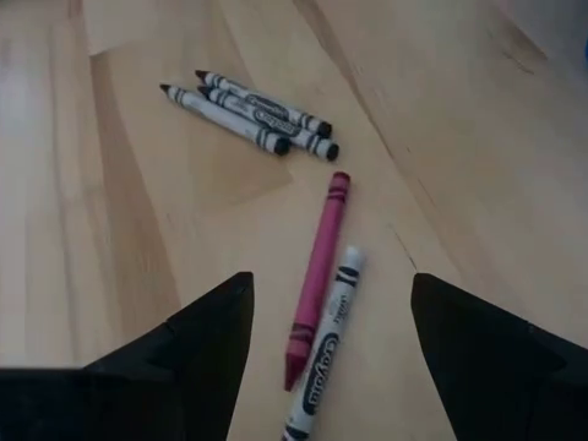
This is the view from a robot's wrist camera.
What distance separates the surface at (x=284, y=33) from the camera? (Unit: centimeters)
23.6 centimeters

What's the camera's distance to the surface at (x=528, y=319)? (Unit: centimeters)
14.2 centimeters

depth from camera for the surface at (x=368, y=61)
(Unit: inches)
8.4 inches

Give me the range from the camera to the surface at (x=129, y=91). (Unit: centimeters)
24.0 centimeters

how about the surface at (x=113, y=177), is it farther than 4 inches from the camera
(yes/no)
yes

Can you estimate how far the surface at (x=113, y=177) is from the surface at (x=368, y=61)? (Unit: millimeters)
149 millimeters

